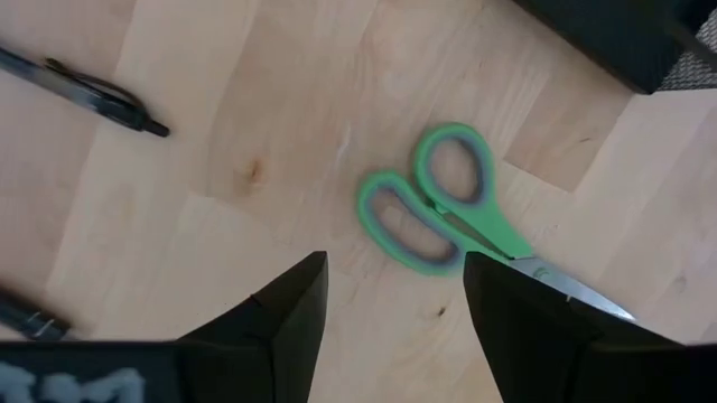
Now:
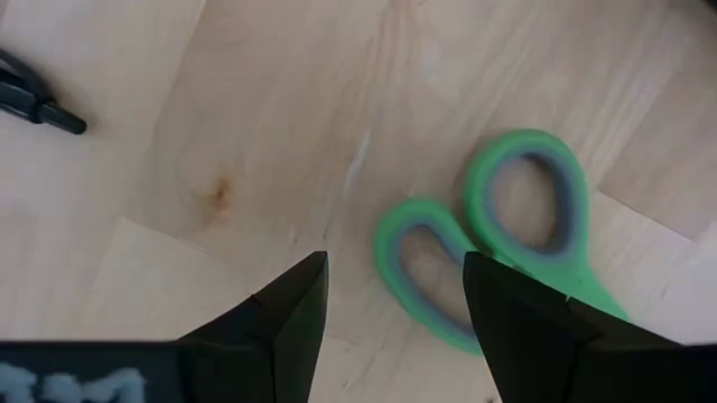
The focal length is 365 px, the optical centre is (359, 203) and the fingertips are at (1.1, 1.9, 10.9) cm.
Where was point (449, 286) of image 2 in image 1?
[409, 227]
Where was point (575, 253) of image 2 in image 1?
[489, 203]
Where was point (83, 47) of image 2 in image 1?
[166, 80]
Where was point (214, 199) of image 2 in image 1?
[250, 176]
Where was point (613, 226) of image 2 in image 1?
[516, 184]
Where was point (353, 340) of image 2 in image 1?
[344, 271]
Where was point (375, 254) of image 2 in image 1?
[358, 210]
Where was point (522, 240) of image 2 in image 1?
[454, 195]
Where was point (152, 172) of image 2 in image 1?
[210, 160]
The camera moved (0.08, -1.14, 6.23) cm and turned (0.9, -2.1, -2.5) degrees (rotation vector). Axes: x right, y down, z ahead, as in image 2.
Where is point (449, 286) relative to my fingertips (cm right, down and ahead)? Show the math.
In image 1: (409, 227)
Lens distortion: small
Without the rotation = (409, 227) rotated by (-0.9, 2.1, 2.5) degrees = (422, 235)
Shift in y = 235 - 286 = -51 px
Pixels from centre = 235 - 203 = 32 px
Depth = (focal length * move down - pixels from centre * move ahead) / shift = (365 * (-1.14) - 32 * 6.23) / (-51) = (-416.1 - 199.36) / (-51) = -615.46 / (-51) = 12.1 cm
Right of the camera = (x - centre x) * depth / focal length = (449 - 359) * 12.1 / 365 = 3.0 cm
Down from the camera = (y - centre y) * depth / focal length = (286 - 203) * 12.1 / 365 = 2.8 cm
From the fingertips = (right, down, depth) - fingertips = (3.0, 2.8, 12.1) - (1.1, 1.9, 10.9) = (1.9, 0.9, 1.2) cm
Between the fingers? maybe
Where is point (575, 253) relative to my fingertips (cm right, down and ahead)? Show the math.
In image 1: (489, 203)
Lens distortion: small
Without the rotation = (489, 203) rotated by (-0.9, 2.1, 2.5) degrees = (504, 215)
Shift in x = 504 - 575 = -71 px
Pixels from centre = 504 - 359 = 145 px
Depth = (focal length * move right - pixels from centre * move ahead) / shift = (365 * 0.08 - 145 * 6.23) / (-71) = (29.2 - 903.35) / (-71) = -874.15 / (-71) = 12.3 cm
Right of the camera = (x - centre x) * depth / focal length = (575 - 359) * 12.3 / 365 = 7.3 cm
Down from the camera = (y - centre y) * depth / focal length = (253 - 203) * 12.3 / 365 = 1.7 cm
From the fingertips = (right, down, depth) - fingertips = (7.3, 1.7, 12.3) - (1.1, 1.9, 10.9) = (6.2, -0.2, 1.4) cm
Between the fingers? no
